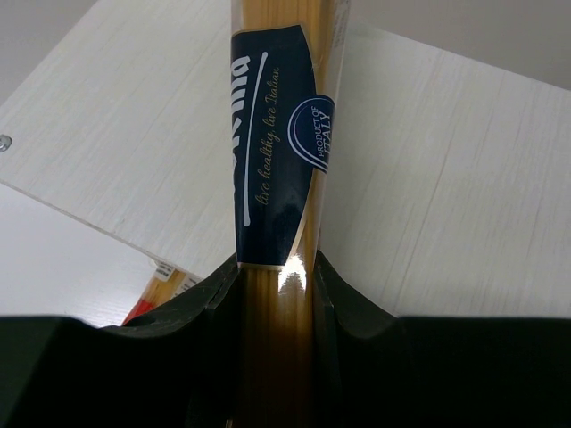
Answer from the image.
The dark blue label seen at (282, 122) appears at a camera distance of 12.9 cm.
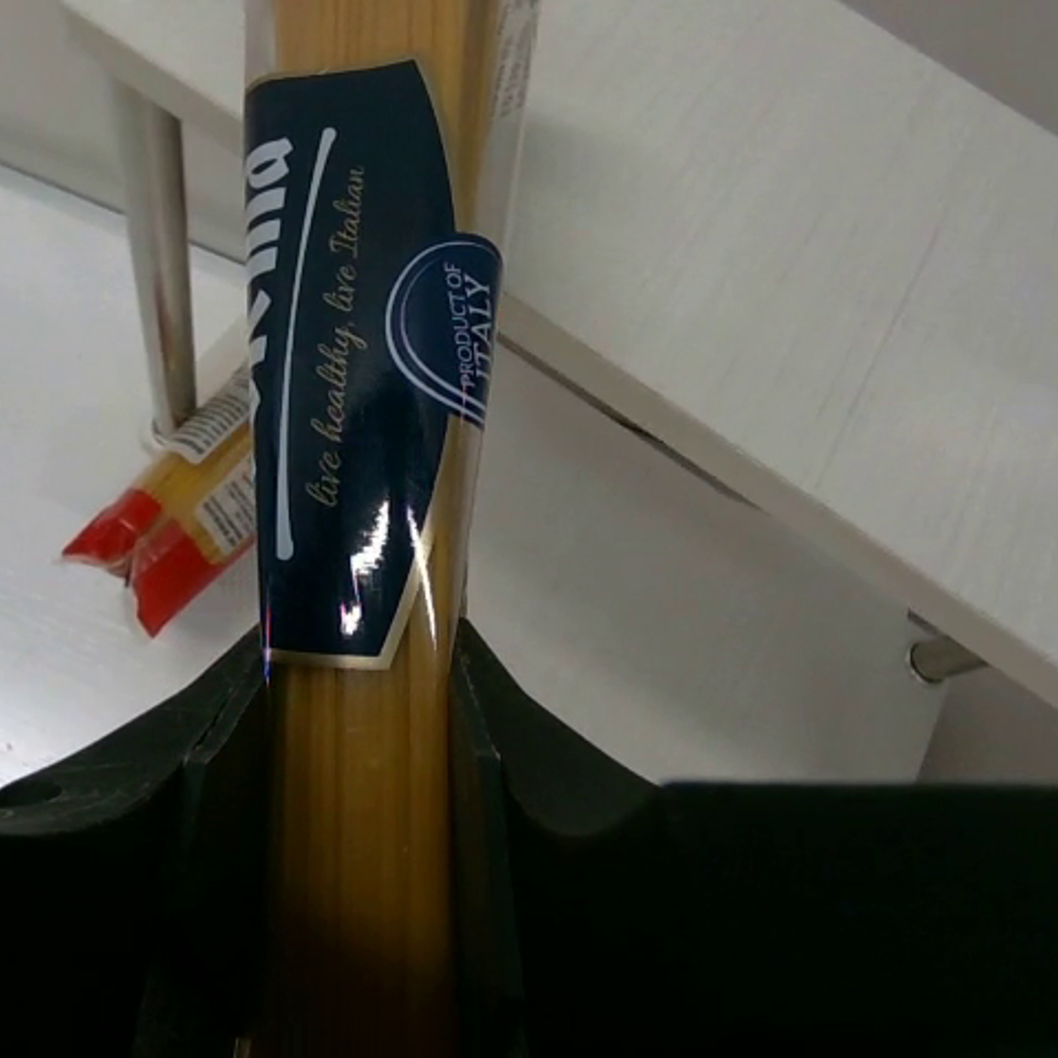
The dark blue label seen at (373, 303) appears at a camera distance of 12.9 cm.
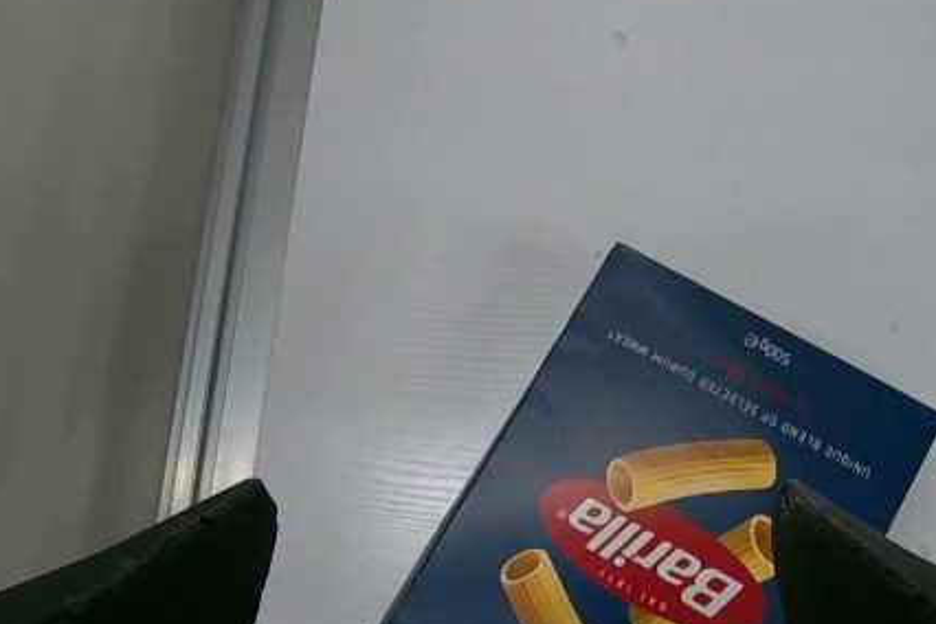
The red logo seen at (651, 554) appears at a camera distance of 30.2 cm.
